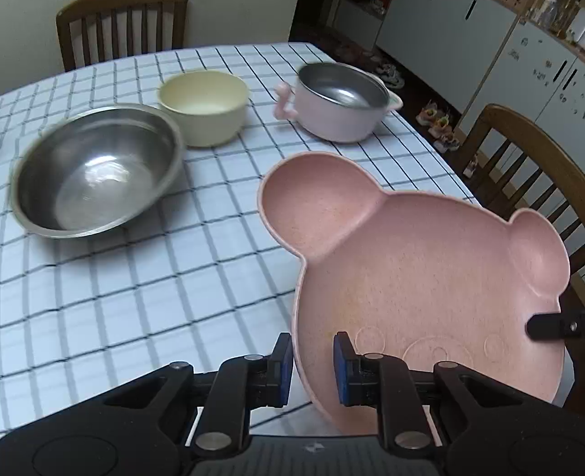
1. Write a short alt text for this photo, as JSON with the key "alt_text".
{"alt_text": "A black gripper at a table with a checked cloth, with a pink plate with two ear shapes, a metal bowl and other containers."}
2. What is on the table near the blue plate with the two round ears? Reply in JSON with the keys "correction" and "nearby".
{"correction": "The plate with the two round ears is pink, not blue.", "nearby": ["metal bowl", "pale yellow container", "pink pot"]}
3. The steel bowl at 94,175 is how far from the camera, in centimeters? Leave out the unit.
34.0
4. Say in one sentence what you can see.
I see a pink plate with rounded ears in front of my black gripper, with a metal bowl, a pale yellow container and a pink pot further back on a checked tablecloth, and wooden chairs around the table.
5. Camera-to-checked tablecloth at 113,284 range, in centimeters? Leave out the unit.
27.1
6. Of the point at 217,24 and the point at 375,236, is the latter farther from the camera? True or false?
False.
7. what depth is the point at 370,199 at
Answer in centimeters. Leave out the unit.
19.0
